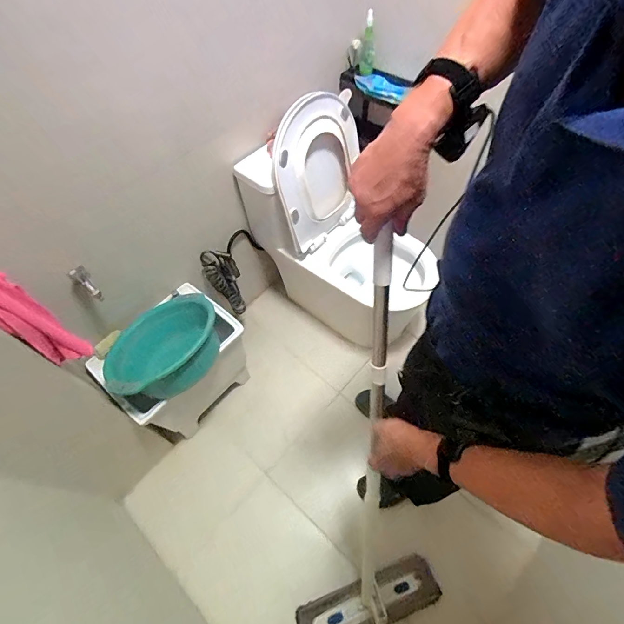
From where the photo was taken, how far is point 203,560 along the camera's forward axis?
3.908 ft

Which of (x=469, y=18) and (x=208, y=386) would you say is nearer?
(x=469, y=18)

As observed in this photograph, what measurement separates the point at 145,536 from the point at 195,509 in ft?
0.549

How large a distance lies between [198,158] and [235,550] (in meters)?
1.248

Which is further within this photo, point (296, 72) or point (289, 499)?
point (289, 499)

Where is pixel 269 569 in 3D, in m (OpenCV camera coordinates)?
(-0.139, 0.838, 1.180)

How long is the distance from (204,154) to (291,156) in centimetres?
24.6

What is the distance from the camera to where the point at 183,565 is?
117.8cm

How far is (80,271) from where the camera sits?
90.6cm

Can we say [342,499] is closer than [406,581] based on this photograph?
No

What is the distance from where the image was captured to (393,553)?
1157mm

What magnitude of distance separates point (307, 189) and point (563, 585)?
1179 mm

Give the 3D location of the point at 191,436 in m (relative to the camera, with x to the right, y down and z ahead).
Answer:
(-0.455, 0.471, 1.372)

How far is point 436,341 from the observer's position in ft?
1.841

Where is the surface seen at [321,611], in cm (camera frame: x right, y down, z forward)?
(2.7, 88.9, 107.6)

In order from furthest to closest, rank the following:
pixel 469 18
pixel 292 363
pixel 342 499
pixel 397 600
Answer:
pixel 292 363
pixel 342 499
pixel 397 600
pixel 469 18

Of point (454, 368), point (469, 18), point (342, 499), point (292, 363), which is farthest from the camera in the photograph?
point (292, 363)

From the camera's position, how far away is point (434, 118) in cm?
38.8

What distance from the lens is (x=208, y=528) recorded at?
124.0 centimetres

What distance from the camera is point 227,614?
1107mm

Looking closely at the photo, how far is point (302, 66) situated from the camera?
1.092m

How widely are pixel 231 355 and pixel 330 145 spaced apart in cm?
79.7

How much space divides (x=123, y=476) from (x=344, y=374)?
2.840 feet
